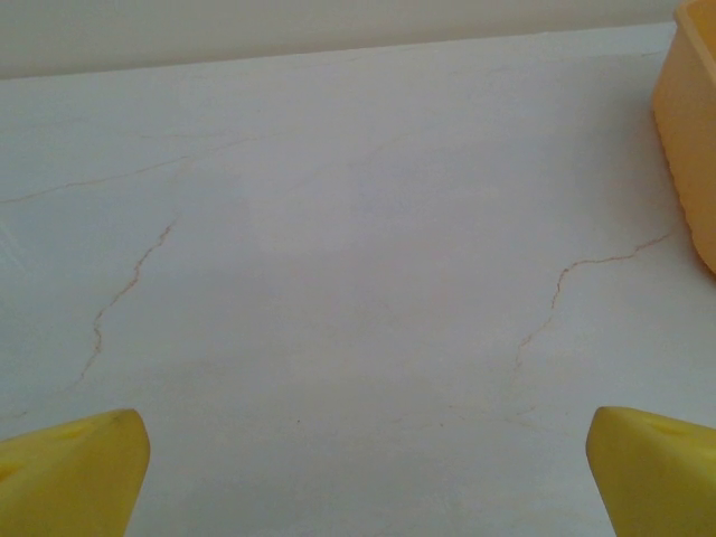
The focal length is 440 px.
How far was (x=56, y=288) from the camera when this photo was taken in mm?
214

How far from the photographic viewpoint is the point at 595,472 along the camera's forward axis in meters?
0.092

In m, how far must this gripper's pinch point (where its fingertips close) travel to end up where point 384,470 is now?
0.071

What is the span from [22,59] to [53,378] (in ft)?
1.103

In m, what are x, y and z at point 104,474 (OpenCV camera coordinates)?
(-0.047, 0.038, 0.081)

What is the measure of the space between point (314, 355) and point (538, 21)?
41.5 centimetres

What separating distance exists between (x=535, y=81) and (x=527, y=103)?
0.041 meters

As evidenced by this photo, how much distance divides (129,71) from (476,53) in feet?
1.003

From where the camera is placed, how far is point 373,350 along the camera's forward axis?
0.612 ft

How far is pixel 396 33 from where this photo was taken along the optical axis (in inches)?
16.21

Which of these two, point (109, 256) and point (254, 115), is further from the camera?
point (254, 115)

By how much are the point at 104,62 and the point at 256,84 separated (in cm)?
14.8

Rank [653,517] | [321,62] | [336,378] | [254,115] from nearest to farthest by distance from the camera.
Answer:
[653,517] < [336,378] < [254,115] < [321,62]

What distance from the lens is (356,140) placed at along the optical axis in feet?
0.977

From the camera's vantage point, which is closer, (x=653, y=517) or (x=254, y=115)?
(x=653, y=517)

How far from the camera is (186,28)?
0.377 m

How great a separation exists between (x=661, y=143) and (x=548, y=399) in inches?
8.53

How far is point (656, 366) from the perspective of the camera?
0.179 meters

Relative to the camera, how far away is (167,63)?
1.291 ft

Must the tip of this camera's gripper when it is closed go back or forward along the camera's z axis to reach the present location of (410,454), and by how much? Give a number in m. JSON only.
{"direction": "forward", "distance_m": 0.064}

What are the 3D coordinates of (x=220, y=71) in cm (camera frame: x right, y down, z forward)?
(-11.8, -16.9, 37.6)

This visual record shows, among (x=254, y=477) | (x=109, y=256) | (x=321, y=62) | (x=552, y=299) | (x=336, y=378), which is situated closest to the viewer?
(x=254, y=477)

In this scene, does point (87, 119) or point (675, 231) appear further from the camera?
point (87, 119)

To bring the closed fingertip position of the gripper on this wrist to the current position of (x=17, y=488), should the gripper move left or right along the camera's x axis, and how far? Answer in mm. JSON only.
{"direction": "left", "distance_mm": 50}

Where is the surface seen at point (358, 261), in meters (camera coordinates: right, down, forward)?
(0.000, -0.003, 0.222)

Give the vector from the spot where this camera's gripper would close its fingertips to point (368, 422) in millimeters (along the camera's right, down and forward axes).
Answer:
(2, 23, 72)

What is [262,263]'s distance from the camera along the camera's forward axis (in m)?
0.222
